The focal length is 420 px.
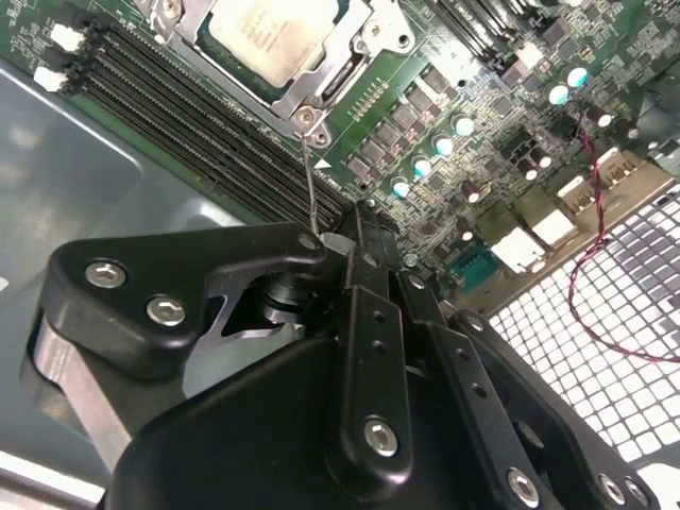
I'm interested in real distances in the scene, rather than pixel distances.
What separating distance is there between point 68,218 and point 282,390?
0.136 meters

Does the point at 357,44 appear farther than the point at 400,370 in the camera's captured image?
Yes

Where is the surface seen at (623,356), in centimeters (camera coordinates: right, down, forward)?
(10.2, 3.7, 14.9)

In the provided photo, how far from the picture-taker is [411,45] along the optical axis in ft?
0.582

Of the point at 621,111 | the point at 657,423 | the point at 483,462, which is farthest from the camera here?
the point at 621,111

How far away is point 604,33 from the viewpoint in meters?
0.174

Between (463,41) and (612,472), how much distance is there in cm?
16.2

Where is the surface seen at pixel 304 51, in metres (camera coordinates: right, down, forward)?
(-0.014, -0.084, 0.175)

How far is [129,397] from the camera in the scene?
0.212ft

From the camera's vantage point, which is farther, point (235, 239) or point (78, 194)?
point (78, 194)

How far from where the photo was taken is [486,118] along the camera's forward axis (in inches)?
7.66

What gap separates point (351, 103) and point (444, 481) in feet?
0.537

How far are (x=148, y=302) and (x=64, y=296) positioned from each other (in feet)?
0.039

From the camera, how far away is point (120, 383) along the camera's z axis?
6.6 centimetres

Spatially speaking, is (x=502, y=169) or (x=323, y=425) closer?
(x=323, y=425)

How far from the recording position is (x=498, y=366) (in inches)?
4.07

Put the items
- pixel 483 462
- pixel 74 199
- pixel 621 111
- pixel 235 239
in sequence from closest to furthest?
pixel 483 462, pixel 235 239, pixel 74 199, pixel 621 111

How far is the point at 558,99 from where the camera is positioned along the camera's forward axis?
18.0 cm

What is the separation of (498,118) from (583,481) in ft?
0.525

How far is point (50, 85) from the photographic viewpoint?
175 millimetres

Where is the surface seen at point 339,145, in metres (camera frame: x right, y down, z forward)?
(0.001, -0.052, 0.203)

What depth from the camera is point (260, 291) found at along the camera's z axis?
0.107 m

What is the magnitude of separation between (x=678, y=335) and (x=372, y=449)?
13.4 cm
